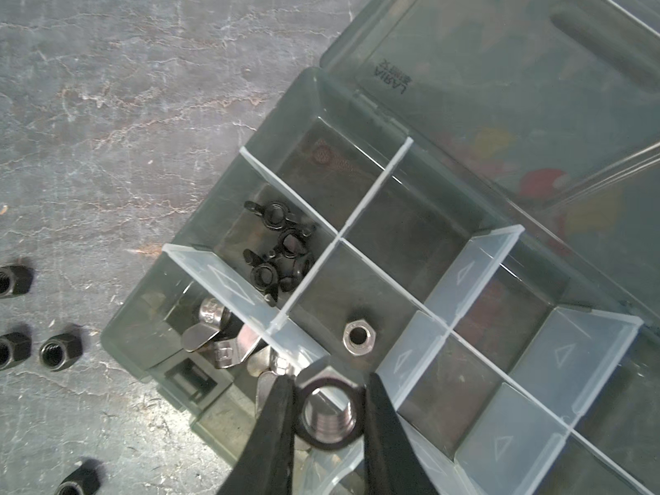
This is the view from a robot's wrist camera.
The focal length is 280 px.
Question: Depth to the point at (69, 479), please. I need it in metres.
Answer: 0.19 metres from the camera.

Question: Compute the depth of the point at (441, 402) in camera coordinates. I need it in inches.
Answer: I'd estimate 8 inches.

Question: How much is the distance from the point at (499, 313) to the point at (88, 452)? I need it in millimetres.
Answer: About 308 millimetres apart.

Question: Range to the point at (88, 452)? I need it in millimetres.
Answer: That's 203 millimetres.

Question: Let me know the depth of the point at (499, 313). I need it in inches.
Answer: Somewhere near 8 inches.

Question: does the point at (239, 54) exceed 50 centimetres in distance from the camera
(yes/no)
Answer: no

